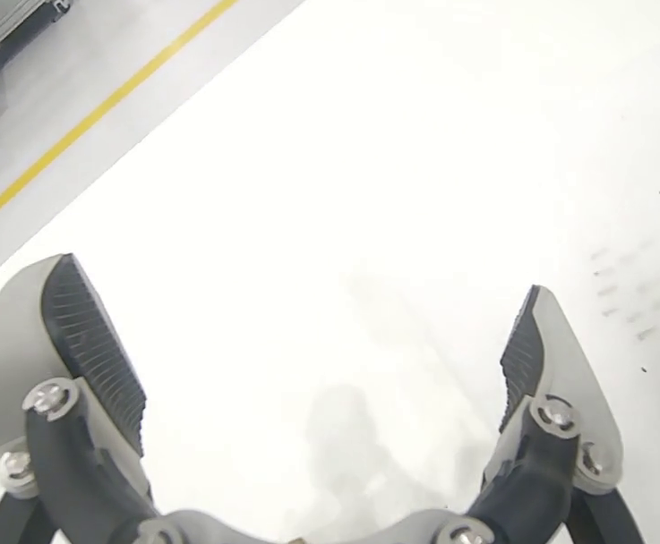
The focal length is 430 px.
What's the depth to the spot at 138,10? 205.5 cm
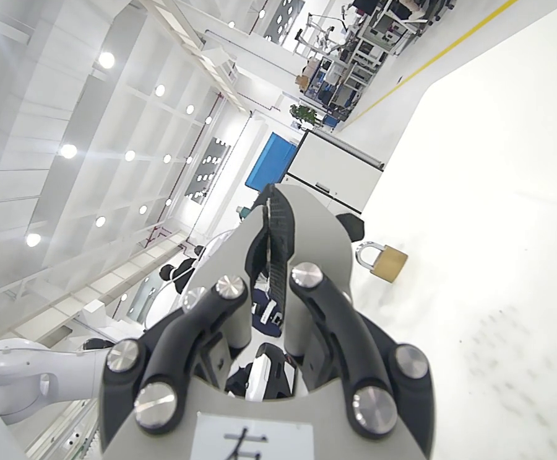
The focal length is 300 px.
What's the depth to the spot at 496,183? 30.0 cm
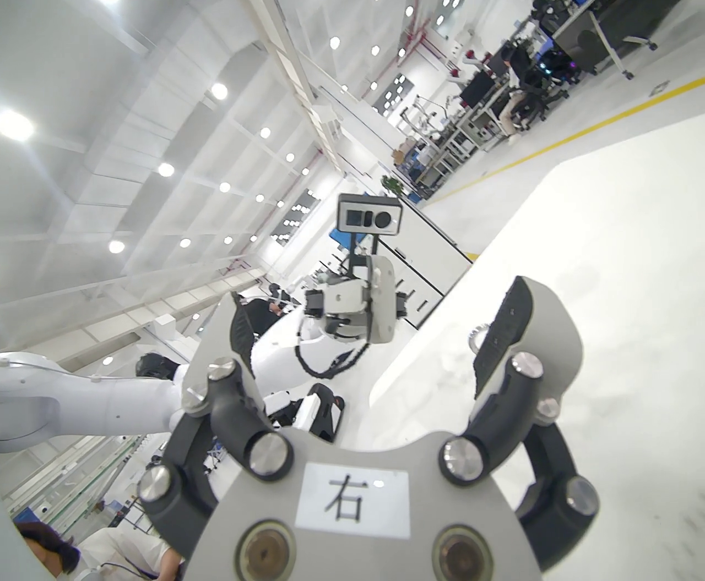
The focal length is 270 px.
What's the depth to the spot at 159,116? 309.0 cm
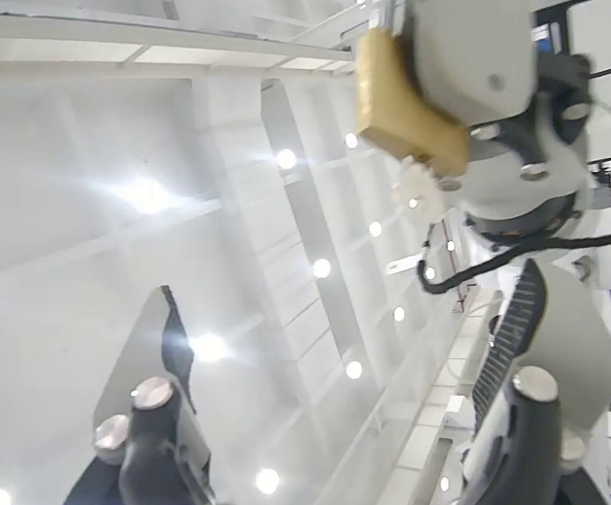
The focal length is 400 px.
What's the depth to the spot at 274,53? 441.3 cm
